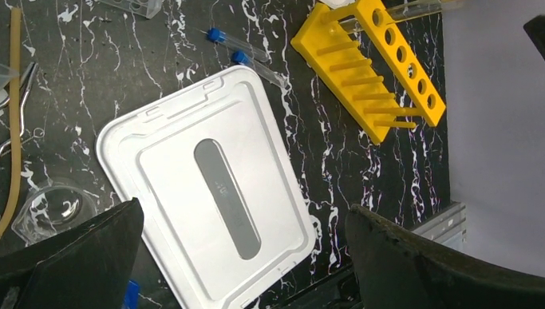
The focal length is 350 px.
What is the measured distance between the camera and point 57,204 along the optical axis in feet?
1.07

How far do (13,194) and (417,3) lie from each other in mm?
497

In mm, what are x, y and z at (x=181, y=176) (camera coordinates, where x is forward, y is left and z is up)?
(384, 103, -24)

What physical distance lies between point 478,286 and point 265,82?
41.3 centimetres

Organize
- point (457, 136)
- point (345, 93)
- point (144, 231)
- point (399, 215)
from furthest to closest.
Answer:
point (457, 136), point (399, 215), point (345, 93), point (144, 231)

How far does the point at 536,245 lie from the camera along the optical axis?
68.5 centimetres

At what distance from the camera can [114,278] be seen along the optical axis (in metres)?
0.11

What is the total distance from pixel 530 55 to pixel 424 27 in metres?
0.17

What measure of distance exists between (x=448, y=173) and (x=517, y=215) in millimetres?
143

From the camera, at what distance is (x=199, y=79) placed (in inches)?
15.92

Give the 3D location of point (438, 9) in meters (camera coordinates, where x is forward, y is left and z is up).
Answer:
(0.488, -0.224, 0.197)

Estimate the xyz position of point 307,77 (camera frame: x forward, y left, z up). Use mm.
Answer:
(500, -49, 110)

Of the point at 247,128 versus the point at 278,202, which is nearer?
the point at 247,128

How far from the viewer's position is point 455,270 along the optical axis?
77 mm

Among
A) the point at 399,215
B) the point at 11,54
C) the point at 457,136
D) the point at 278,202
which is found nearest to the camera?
the point at 11,54

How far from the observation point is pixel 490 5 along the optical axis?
2.090 ft

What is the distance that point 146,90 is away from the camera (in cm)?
36.9

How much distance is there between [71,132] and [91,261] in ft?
0.92

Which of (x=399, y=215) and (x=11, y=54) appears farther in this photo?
(x=399, y=215)

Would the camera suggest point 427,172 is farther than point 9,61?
Yes

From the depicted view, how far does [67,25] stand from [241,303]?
379mm

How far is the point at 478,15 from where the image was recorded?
2.149 feet

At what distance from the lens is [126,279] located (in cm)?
12.5
